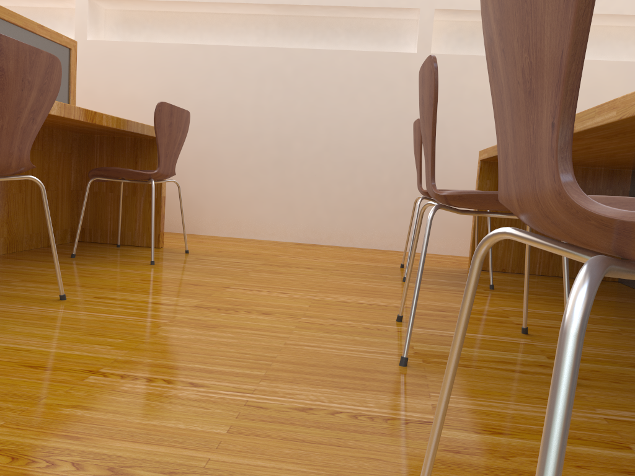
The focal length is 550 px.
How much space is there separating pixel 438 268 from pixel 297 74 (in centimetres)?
152

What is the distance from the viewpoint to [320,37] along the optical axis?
11.8 ft

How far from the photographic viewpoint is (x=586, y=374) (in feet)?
4.13

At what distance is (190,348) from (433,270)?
170 centimetres

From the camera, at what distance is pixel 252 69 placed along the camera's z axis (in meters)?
3.45

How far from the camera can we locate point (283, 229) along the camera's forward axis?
352 cm

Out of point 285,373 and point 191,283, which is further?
point 191,283

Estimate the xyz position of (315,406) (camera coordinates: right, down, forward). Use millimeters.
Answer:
(-4, 298, 970)

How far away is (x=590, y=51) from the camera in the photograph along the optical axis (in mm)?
3397

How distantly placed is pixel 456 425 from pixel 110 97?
3.32 metres

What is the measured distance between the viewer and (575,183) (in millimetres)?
330

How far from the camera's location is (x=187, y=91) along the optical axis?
138 inches

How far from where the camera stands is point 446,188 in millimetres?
3368

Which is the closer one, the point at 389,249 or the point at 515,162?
the point at 515,162

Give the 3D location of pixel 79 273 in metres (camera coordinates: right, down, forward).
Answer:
(-0.88, 0.13, 2.02)

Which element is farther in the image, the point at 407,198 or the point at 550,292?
the point at 407,198

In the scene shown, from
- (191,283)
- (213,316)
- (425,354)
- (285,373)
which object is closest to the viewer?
(285,373)

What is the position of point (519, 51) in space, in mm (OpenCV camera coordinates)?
(143, -132, 389)

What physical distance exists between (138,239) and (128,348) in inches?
67.4

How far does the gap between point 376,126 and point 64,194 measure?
5.94 feet

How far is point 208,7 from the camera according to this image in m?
3.56

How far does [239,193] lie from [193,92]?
705mm

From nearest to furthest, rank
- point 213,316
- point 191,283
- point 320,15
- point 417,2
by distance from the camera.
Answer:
point 213,316, point 191,283, point 417,2, point 320,15
